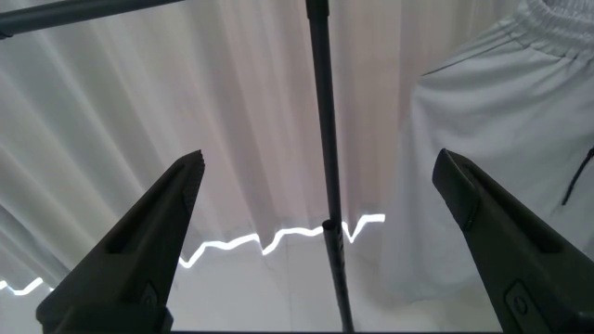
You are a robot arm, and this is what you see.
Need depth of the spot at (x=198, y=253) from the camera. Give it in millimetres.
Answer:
1335
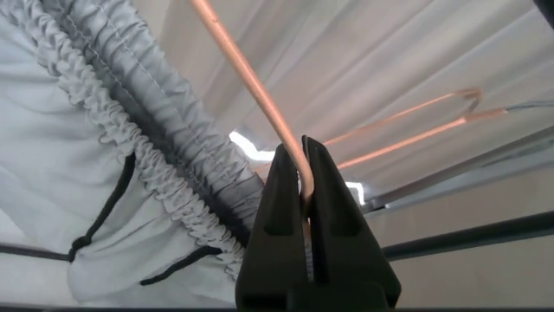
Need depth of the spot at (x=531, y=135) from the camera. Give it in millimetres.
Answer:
1083
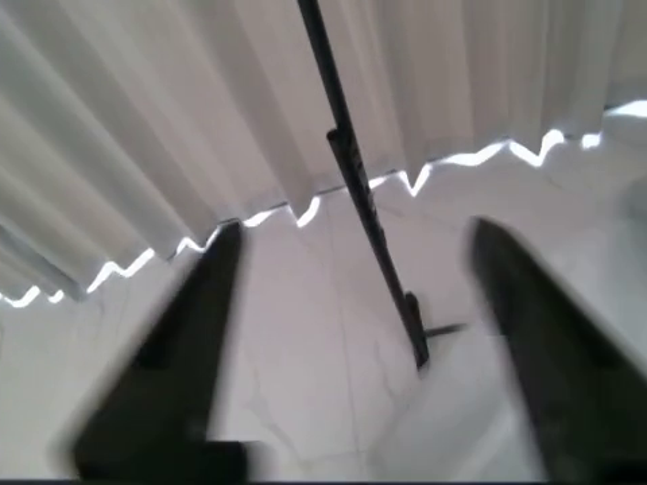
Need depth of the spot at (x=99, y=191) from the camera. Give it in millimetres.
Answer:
1275
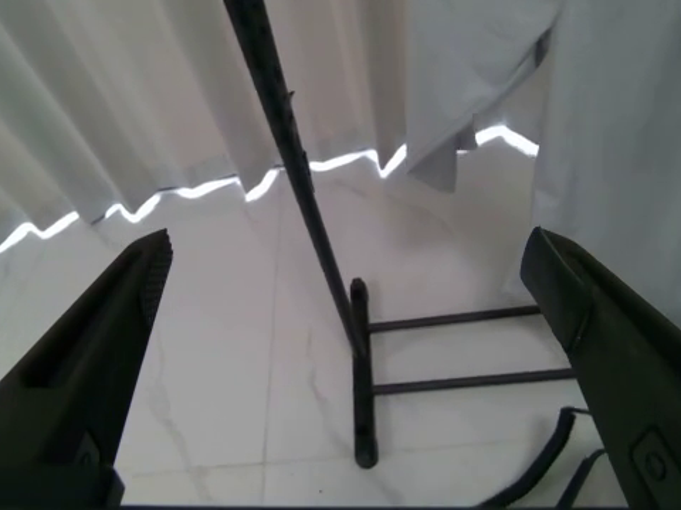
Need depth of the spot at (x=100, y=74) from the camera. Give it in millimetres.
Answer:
1057
